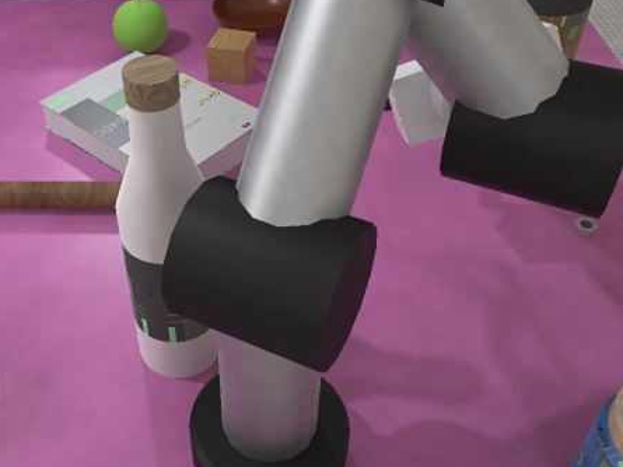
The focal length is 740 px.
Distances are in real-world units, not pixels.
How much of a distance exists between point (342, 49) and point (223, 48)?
464mm

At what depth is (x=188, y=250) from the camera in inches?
13.28

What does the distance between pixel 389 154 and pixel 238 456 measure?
0.365 meters

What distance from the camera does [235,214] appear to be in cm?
34.0

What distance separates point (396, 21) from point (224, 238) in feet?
0.409

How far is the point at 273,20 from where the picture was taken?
895 millimetres

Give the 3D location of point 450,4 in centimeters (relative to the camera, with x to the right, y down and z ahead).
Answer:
(6.3, -10.5, 34.7)

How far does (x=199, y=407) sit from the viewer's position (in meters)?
0.458

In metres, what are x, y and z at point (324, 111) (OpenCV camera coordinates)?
(0.005, -0.055, 0.332)

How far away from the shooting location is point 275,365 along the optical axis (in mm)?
371

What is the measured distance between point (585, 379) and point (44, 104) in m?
0.529

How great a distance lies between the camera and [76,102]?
27.71 inches

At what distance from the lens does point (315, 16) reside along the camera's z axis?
33.2cm

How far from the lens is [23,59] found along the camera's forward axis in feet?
2.692

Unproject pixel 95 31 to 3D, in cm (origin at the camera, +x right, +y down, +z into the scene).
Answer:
(-26.3, -24.8, 87.3)

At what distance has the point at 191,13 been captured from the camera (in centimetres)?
91.3
